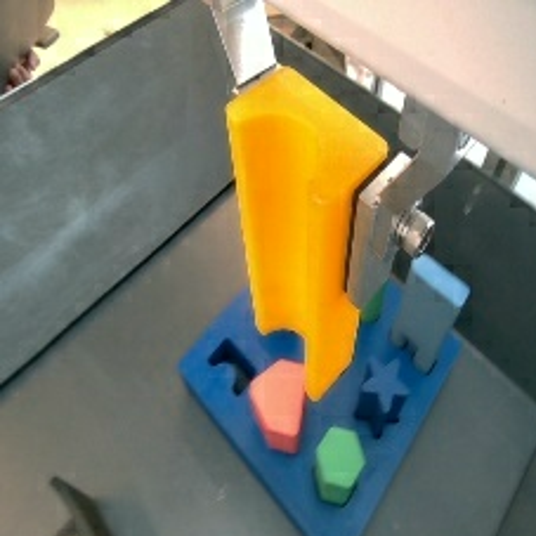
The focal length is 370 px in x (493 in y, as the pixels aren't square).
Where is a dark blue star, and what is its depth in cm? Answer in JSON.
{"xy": [383, 395], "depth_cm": 33.8}
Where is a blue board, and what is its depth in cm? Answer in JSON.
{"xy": [334, 532], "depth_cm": 33.7}
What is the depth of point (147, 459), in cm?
41.5
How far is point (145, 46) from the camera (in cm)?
52.3
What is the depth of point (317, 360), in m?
0.16
